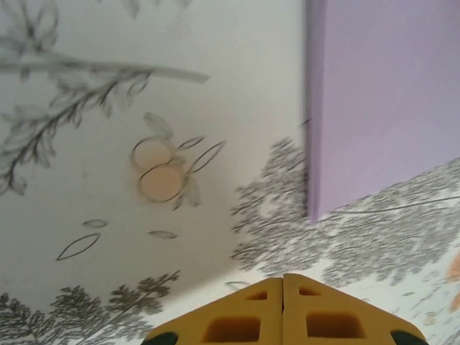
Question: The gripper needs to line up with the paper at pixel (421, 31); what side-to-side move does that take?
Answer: Right: 4.0 centimeters

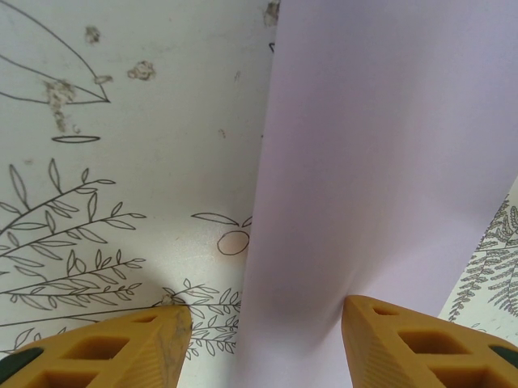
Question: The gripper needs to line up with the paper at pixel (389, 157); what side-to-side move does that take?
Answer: Right: 3.2 centimeters

